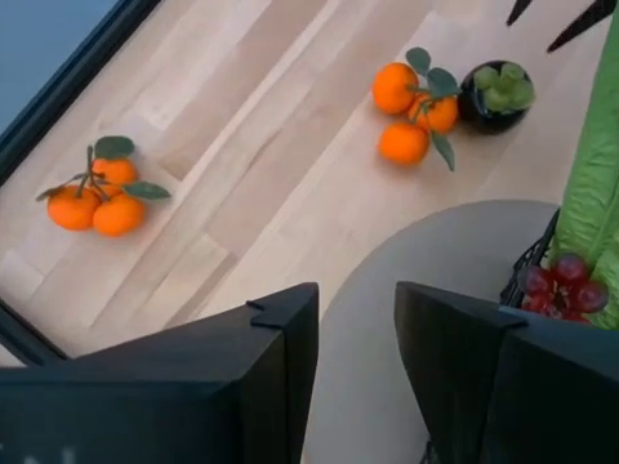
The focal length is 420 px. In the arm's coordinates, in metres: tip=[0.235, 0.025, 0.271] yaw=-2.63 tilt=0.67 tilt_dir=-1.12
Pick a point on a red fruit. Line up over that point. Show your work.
Red fruit: pixel (569, 270)
Going straight down, the gripper lands at: (315, 355)
Error right in the image ≈ 0.139 m
Error up in the image ≈ 0.039 m
Image right, in the arm's axes = (cos(yaw), sin(yaw)) = (cos(-2.63), sin(-2.63)) = (-0.872, -0.490)
Image up, in the arm's axes = (-sin(yaw), cos(yaw)) = (0.490, -0.872)
Move = error right × image right + error up × image up = 0.139 × (-0.872, -0.490) + 0.039 × (0.490, -0.872) = (-0.102, -0.102) m
Target = tip + move = (0.235, 0.025) + (-0.102, -0.102) = (0.133, -0.077) m
Distance to move = √((-0.102)² + (-0.102)²) = 0.144 m
Lined up to begin with (within 0.02 m)? 0.144 ≥ 0.02, so no
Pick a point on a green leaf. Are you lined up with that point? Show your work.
Green leaf: pixel (114, 146)
Going straight down, the gripper lands at: (315, 355)
Error right in the image ≈ -0.187 m
Error up in the image ≈ 0.185 m
Image right, in the arm's axes = (cos(yaw), sin(yaw)) = (cos(-2.63), sin(-2.63)) = (-0.872, -0.490)
Image up, in the arm's axes = (-sin(yaw), cos(yaw)) = (0.490, -0.872)
Move = error right × image right + error up × image up = -0.187 × (-0.872, -0.490) + 0.185 × (0.490, -0.872) = (0.254, -0.070) m
Target = tip + move = (0.235, 0.025) + (0.254, -0.070) = (0.489, -0.045) m
Distance to move = √(0.254² + (-0.070)²) = 0.263 m
Lined up (within 0.02 m)? 0.263 ≥ 0.02, so no
